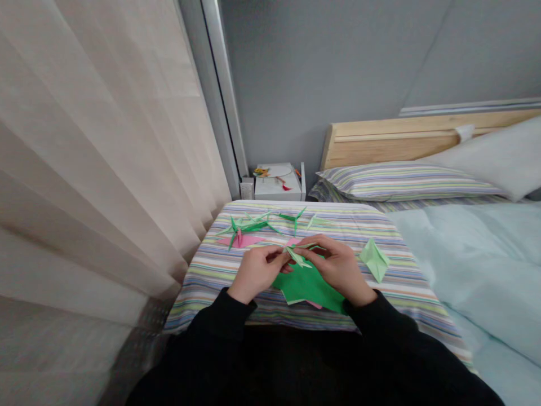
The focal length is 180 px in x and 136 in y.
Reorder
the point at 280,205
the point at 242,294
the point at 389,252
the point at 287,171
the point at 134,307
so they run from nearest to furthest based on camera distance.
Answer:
the point at 242,294 → the point at 134,307 → the point at 389,252 → the point at 280,205 → the point at 287,171

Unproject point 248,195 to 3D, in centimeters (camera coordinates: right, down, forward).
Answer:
(-12.9, -5.5, 103.6)

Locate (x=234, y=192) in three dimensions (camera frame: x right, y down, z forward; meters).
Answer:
(-0.210, -0.079, 1.017)

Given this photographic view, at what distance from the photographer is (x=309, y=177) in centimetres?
143.9

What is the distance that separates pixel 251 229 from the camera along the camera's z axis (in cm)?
49.1

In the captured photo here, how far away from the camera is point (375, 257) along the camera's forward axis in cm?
40.9

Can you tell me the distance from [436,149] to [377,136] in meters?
0.376

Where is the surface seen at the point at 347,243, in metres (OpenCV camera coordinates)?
(0.190, 0.134, 0.461)

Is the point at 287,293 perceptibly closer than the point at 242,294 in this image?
No

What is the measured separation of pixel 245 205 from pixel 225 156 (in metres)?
0.412

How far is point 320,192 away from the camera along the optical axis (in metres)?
1.331

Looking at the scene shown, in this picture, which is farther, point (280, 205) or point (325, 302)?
point (280, 205)

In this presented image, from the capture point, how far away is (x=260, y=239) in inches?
18.35

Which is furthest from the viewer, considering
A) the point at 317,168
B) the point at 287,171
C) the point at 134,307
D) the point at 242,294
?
the point at 317,168

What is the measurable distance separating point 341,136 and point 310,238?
3.496ft

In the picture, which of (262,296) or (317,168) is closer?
(262,296)

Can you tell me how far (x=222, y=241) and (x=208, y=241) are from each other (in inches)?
1.62

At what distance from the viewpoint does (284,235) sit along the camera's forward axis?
0.472 meters

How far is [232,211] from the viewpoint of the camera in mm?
576

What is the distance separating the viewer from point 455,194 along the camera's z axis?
92.8 centimetres

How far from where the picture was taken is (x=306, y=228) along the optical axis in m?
0.505

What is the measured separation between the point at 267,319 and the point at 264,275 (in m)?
0.218

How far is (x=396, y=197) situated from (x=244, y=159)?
0.803m
